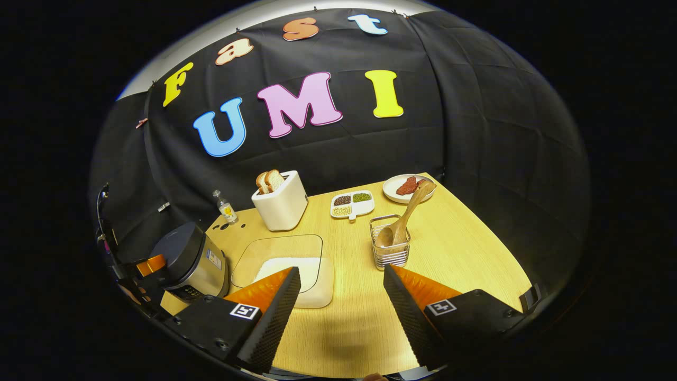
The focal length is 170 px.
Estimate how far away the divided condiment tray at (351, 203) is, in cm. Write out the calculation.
Physical size ≈ 16.6 cm
Edges: (330, 209), (374, 201)
Size in the image = √((374 − 330)² + (209 − 201)²) = 45 px
Depth = focal length × physical size ÷ size in the image = 170 × 16.6 ÷ 45 = 62.7 cm
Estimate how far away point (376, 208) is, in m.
0.583
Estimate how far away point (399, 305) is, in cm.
8.7
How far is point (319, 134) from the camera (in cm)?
74.1
